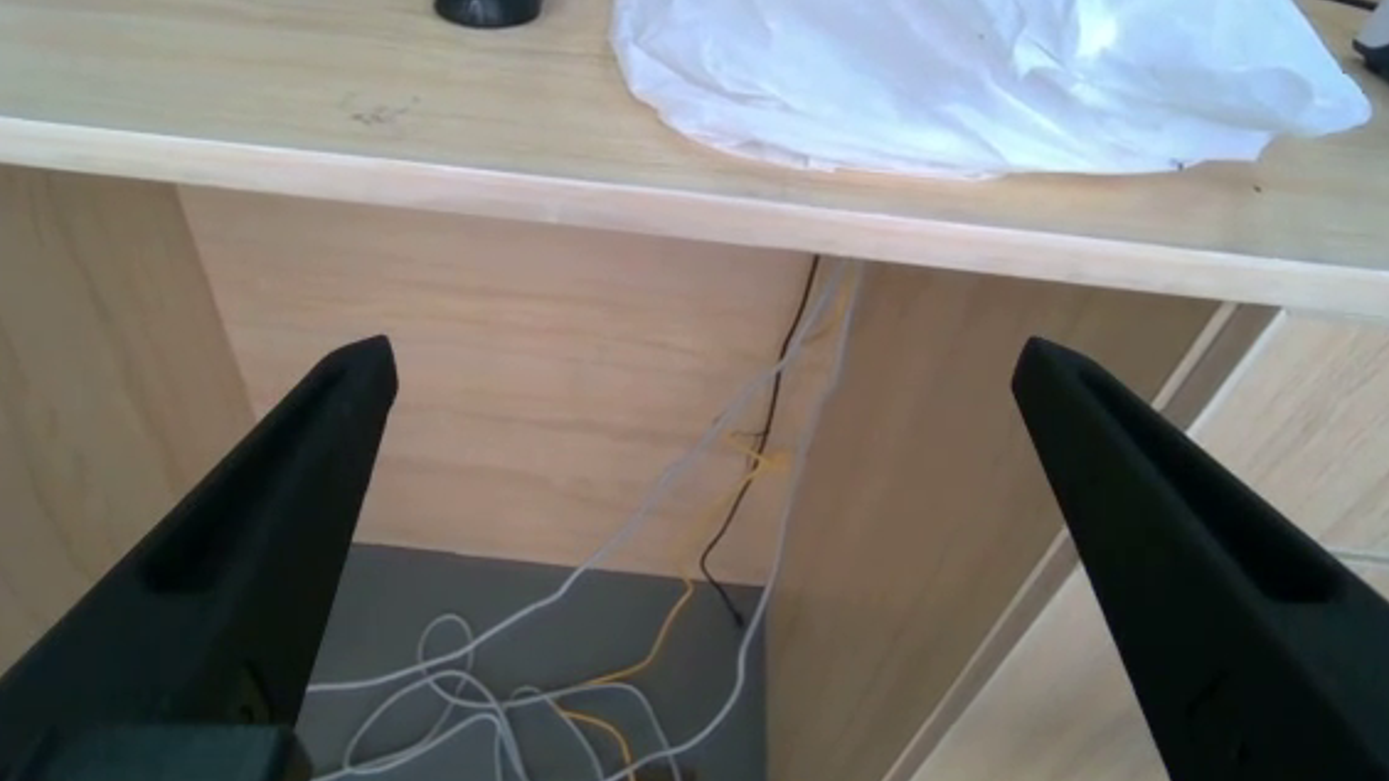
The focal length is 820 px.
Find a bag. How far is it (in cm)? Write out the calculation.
Location: (907, 55)
Opposite edges: (619, 56), (1328, 56)
Size in pixels = 1328 - 619 = 709 px
Real size ~ 22.9 cm
Distance from the camera = focal length * real size / size in pixels = 820 * 22.9 / 709 = 26.5 cm
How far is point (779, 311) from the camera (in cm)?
88.2
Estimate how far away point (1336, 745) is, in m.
0.07
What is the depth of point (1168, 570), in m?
0.09
